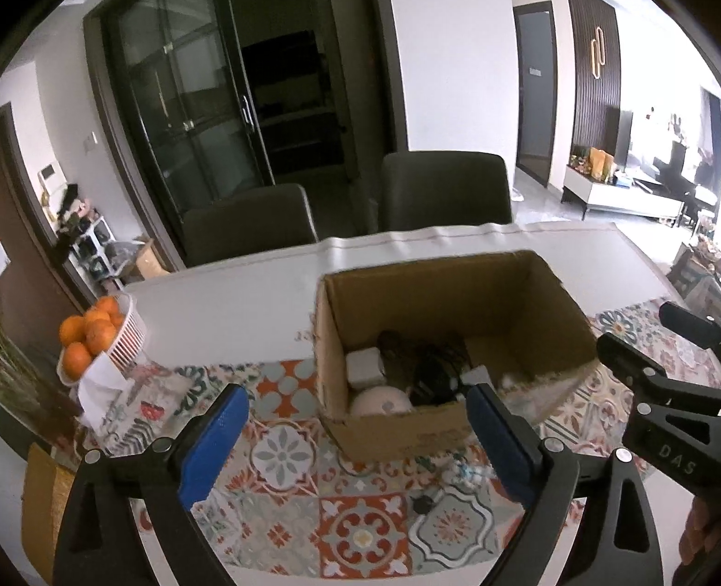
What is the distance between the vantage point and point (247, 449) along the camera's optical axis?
296 mm

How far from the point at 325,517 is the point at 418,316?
9.90 inches

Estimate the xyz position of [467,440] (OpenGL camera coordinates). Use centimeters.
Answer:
(10.7, -14.6, -24.2)

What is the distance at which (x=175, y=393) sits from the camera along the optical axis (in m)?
0.333

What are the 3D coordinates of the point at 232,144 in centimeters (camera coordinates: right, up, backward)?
(-66.6, 79.2, -124.3)

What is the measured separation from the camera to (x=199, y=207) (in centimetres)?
63.8

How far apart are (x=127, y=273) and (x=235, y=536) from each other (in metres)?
1.743

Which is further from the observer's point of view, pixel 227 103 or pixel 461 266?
pixel 227 103

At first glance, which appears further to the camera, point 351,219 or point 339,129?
point 351,219

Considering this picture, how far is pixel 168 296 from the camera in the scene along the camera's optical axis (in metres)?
0.560

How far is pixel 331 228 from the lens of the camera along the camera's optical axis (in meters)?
2.019

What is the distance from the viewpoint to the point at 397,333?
0.331 metres

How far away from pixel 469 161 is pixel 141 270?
177.7cm

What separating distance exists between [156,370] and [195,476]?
1.314ft

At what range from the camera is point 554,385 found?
17.1cm

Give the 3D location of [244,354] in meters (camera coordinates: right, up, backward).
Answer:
(-0.181, -0.095, -0.411)

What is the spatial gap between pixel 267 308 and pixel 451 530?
0.434 m

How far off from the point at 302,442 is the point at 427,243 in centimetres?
43.1

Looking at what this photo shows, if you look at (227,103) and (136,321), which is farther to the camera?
(227,103)

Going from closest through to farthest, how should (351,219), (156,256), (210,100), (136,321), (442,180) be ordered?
1. (136,321)
2. (442,180)
3. (210,100)
4. (156,256)
5. (351,219)

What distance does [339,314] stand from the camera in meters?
0.310

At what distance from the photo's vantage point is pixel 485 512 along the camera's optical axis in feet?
0.689

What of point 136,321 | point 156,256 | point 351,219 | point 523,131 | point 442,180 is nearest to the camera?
point 136,321
